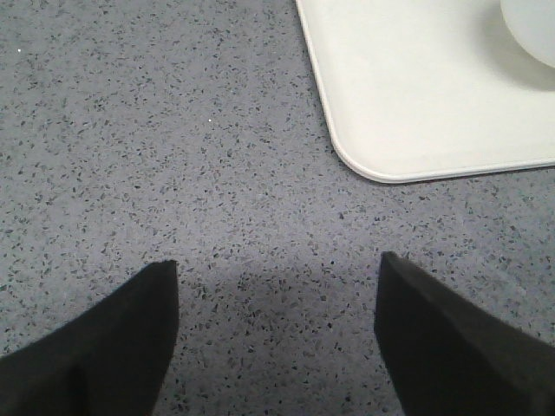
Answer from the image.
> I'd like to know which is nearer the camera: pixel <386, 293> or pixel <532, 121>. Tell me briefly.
Pixel <386, 293> is nearer the lens.
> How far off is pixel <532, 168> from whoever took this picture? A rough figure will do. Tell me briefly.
I'd estimate 265 millimeters.
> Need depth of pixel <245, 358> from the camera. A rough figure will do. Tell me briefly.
It's 202 millimeters away.
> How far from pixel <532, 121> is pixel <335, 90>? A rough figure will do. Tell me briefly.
It comes to 129 millimeters.
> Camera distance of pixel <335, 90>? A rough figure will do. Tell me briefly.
Maybe 277 millimeters.
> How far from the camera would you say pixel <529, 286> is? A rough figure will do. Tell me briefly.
It's 231 millimeters away.
